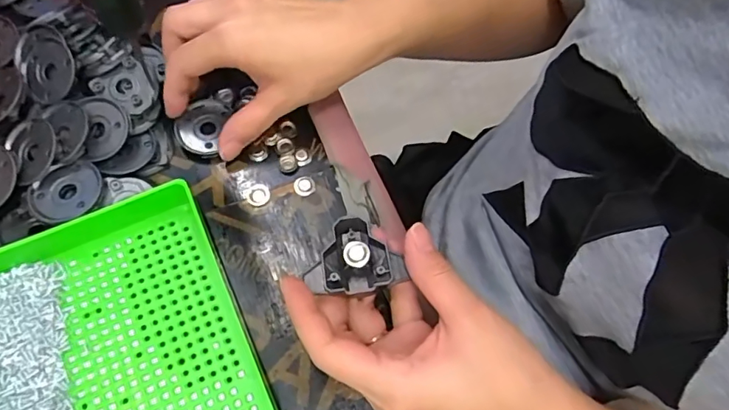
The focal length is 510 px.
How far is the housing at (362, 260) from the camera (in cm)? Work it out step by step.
Opposite edges: (303, 275), (408, 275)
True size ≈ 5.9 cm
Apparent size = 408 − 303 = 105 px
Depth = focal length × true size ÷ apparent size = 510 × 5.9 ÷ 105 = 28.7 cm
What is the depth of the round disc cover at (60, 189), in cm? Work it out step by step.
Opposite edges: (29, 208), (102, 179)
True size ≈ 4.9 cm
Apparent size = √((102 − 29)² + (208 − 179)²) = 79 px
Depth = focal length × true size ÷ apparent size = 510 × 4.9 ÷ 79 = 31.6 cm
